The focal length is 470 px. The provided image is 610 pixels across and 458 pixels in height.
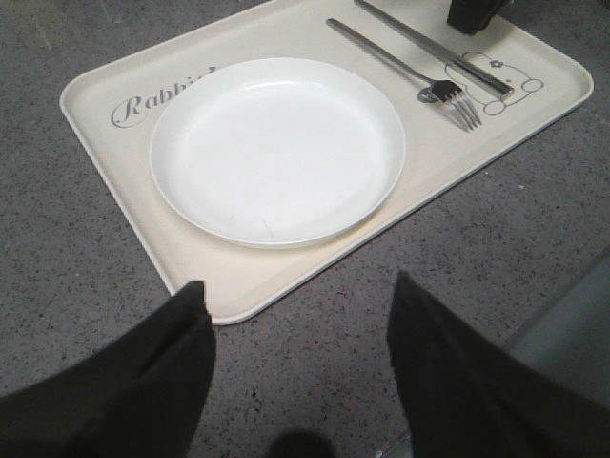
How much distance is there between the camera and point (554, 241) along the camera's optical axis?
12.16 inches

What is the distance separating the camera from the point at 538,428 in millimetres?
63

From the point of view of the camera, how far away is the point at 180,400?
0.304ft

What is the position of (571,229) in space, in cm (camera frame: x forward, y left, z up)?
(31.4, -17.7, -1.4)

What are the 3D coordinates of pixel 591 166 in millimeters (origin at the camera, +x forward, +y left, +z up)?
(345, -209, 30)

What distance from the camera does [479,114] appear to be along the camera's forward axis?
0.38 metres

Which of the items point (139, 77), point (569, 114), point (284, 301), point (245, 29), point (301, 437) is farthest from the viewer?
point (245, 29)

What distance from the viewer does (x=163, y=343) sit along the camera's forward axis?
8.6 cm

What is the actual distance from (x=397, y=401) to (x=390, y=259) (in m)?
0.09

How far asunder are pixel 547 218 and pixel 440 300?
0.10 metres

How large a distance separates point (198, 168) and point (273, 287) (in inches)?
4.45

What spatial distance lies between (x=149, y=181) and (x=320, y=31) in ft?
0.73

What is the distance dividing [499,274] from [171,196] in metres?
0.22

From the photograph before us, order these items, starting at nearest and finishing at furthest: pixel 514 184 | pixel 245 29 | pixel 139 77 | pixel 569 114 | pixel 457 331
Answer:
pixel 457 331, pixel 514 184, pixel 569 114, pixel 139 77, pixel 245 29

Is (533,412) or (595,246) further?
(595,246)

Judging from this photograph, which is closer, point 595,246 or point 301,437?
point 301,437

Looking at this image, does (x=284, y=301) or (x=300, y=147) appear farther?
(x=300, y=147)

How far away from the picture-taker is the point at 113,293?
0.957ft

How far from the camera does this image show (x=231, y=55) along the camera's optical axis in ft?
1.40

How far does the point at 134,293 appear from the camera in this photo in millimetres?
291

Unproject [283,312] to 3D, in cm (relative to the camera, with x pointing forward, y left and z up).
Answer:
(28.2, 1.3, -6.3)

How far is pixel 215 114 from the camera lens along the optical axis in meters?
0.38

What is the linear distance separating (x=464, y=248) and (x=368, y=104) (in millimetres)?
136
